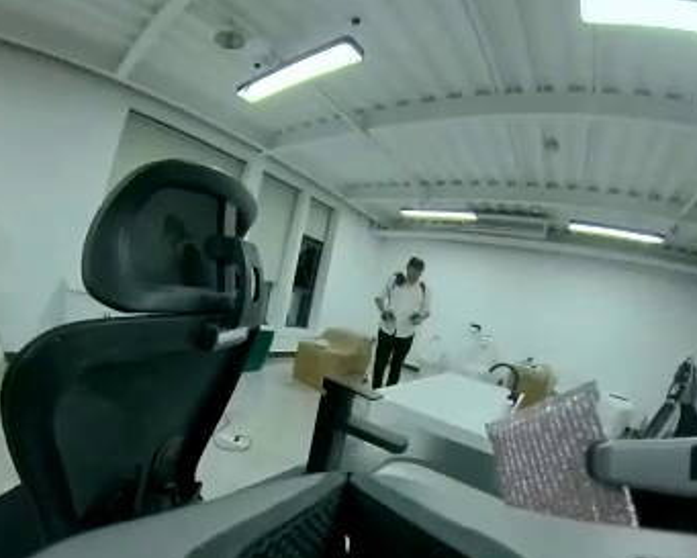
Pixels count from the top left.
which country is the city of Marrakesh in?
Morocco
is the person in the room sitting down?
No, the person is standing.
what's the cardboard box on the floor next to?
The cardboard box is next to the standing person.
Quick one: depth of the point seen at (x=561, y=452) in feet?
0.5 feet
Is distance camera to pixel (x=223, y=434) smaller than 8 feet? (yes/no)
yes
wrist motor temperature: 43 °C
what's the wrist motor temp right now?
The wrist motor is at 43 °C.
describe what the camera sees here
A bright white room with a black office chair up close, a shiny textured piece held by a gripper, a white table, cardboard boxes and a person standing in the back.
